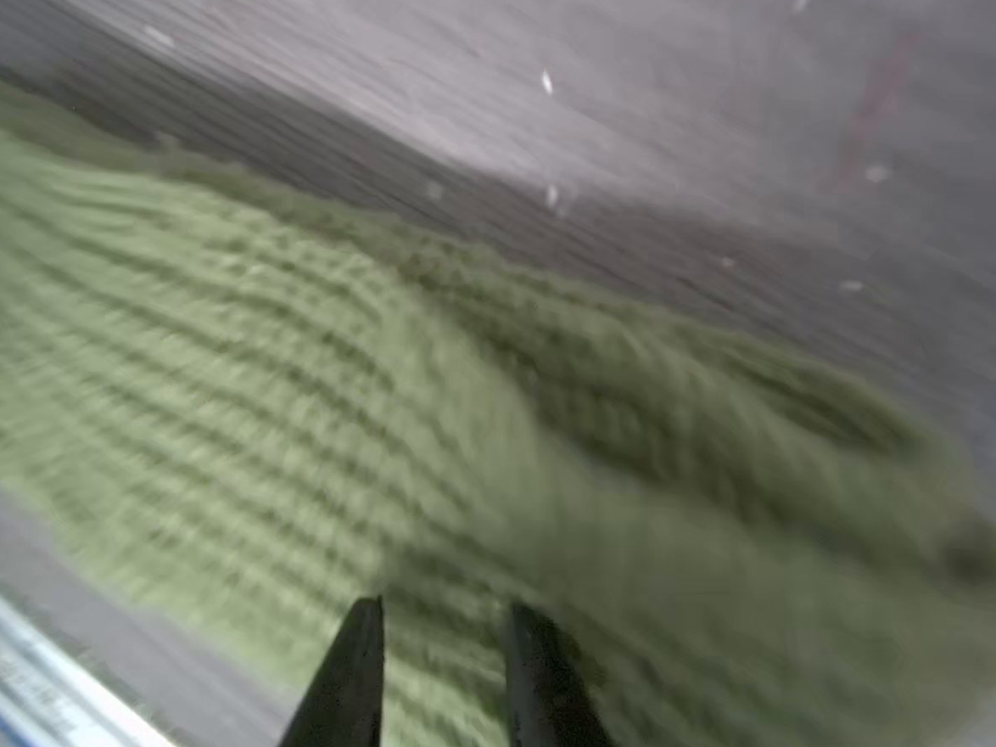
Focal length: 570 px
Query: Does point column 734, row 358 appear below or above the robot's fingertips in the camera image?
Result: above
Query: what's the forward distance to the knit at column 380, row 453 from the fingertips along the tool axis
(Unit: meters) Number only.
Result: 0.016
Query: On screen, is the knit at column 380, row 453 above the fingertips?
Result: yes
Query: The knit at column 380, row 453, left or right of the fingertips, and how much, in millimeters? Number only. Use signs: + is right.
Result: -16
